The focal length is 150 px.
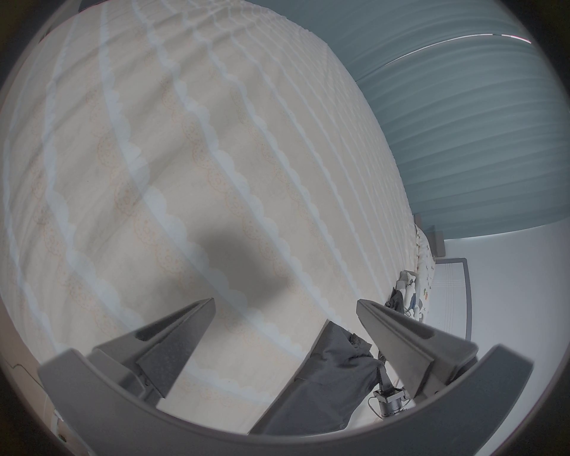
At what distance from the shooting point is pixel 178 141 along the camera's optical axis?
0.371 feet

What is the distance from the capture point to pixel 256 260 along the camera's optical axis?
0.506 ft

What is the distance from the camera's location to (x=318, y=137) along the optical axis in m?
0.257

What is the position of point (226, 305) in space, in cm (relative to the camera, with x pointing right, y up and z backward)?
(-5.4, -7.1, -12.7)

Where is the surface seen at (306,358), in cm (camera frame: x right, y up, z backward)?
(3.1, -18.7, -17.9)

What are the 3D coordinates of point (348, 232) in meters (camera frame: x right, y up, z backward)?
(0.120, -0.009, -0.277)

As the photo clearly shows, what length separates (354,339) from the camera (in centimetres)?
22.7

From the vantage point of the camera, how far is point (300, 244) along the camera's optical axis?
19.5 cm

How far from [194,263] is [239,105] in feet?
0.622

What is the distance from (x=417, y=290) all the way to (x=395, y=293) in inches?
5.83

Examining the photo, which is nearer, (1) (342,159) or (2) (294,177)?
(2) (294,177)

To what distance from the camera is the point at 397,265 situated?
0.517 metres

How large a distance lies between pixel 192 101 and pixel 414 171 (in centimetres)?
156.6

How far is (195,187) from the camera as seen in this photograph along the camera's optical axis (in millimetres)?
123

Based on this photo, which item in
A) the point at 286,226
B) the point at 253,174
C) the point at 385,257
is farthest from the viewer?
the point at 385,257

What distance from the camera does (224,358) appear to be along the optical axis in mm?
115

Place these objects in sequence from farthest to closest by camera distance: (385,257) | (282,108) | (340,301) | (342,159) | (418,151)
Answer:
1. (418,151)
2. (385,257)
3. (342,159)
4. (340,301)
5. (282,108)

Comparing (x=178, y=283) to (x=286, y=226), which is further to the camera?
(x=286, y=226)

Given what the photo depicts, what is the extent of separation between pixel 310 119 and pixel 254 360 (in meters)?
0.377

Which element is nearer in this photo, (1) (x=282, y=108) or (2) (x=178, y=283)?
(2) (x=178, y=283)

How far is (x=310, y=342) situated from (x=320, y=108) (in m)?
0.443

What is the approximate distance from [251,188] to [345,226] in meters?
0.189

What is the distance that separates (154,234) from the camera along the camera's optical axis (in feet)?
0.322
